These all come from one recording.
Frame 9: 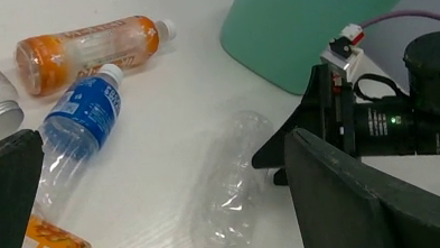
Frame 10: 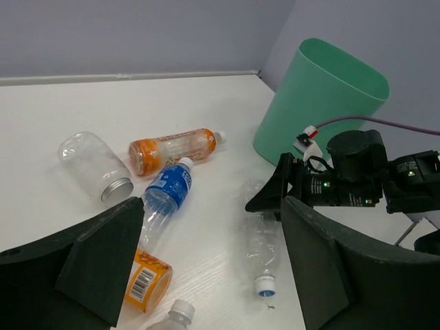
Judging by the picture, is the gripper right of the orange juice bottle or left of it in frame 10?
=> Right
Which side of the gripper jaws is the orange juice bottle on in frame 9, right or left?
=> Left
